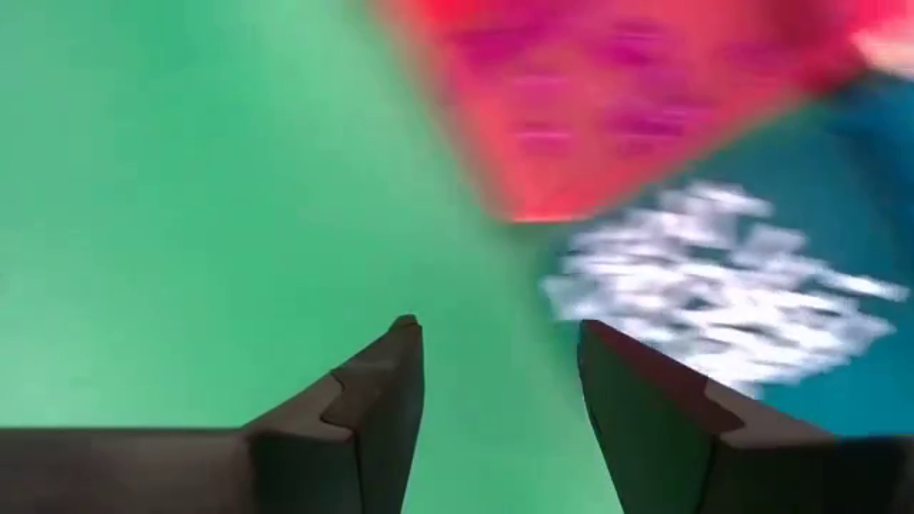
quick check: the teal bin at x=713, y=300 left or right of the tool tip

right

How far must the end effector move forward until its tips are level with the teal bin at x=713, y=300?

Close to 5 inches.

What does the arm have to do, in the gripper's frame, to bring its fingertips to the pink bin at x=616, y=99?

In the gripper's own frame, the offset from the fingertips to the pink bin at x=616, y=99 is 3 inches to the right, 2 inches up and 7 inches forward.

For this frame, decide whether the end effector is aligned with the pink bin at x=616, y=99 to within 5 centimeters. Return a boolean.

False

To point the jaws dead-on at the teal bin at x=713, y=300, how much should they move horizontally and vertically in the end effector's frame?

It's 5 inches to the right and 2 inches down in the gripper's frame.

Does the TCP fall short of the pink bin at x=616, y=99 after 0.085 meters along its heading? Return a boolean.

True

